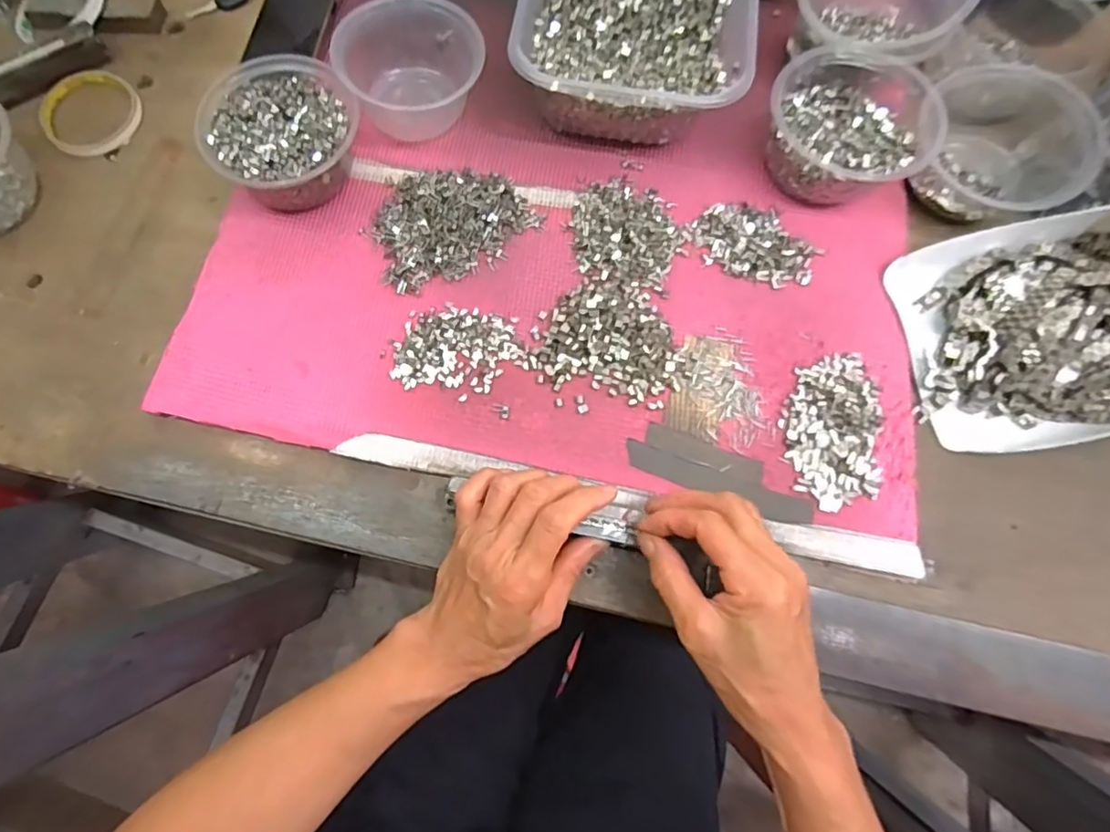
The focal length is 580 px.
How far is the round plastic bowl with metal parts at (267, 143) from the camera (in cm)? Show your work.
Opposite edges: (194, 131), (357, 131)
Actual size ≈ 12.7 cm
Size in the image = 357 - 194 = 163 px
Depth = focal length × actual size / size in the image = 580 × 12.7 / 163 = 45.2 cm
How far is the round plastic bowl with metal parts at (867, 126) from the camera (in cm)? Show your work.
Opposite edges: (769, 126), (947, 126)
Actual size ≈ 13.5 cm
Size in the image = 947 - 769 = 178 px
Depth = focal length × actual size / size in the image = 580 × 13.5 / 178 = 44.0 cm
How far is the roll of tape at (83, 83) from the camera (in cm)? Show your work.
Opposite edges: (38, 113), (143, 113)
Actual size ≈ 9.2 cm
Size in the image = 143 - 38 = 105 px
Depth = focal length × actual size / size in the image = 580 × 9.2 / 105 = 50.8 cm
